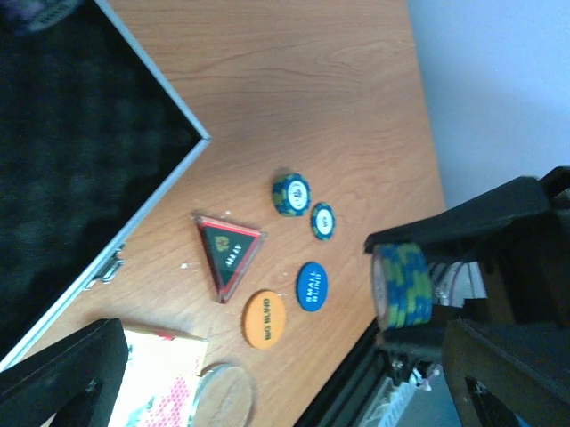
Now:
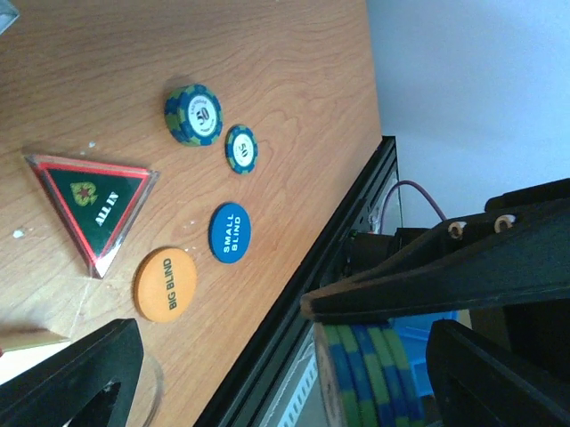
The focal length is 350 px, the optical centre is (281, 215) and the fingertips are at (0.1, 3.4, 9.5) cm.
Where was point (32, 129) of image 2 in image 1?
[198, 201]
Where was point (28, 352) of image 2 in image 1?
[187, 341]
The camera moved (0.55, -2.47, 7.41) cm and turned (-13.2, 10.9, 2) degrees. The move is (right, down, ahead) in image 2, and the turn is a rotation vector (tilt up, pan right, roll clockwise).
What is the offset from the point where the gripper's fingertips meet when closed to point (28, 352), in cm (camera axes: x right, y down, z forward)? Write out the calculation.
Match in image 1: (187, 341)
Lens distortion: small
Without the rotation = (187, 341) rotated by (13.2, -10.9, -2) degrees = (122, 265)
Parallax in x = 122 - 28 = 94 px
Pixels from centre = 122 - 281 = -159 px
Depth = (focal length * move right - pixels from centre * move ahead) / parallax = (350 * 0.55 - (-159) * 7.41) / 94 = (192.5 - (-1178.19)) / 94 = 1370.69 / 94 = 14.6 cm
Right of the camera: about -10.8 cm
Down from the camera: about 5.8 cm
From the fingertips = (right, down, depth) - fingertips = (-10.8, 5.8, 14.6) - (0.1, 3.4, 9.5) = (-10.9, 2.4, 5.1) cm
Would closing now pinch that exact spot? no
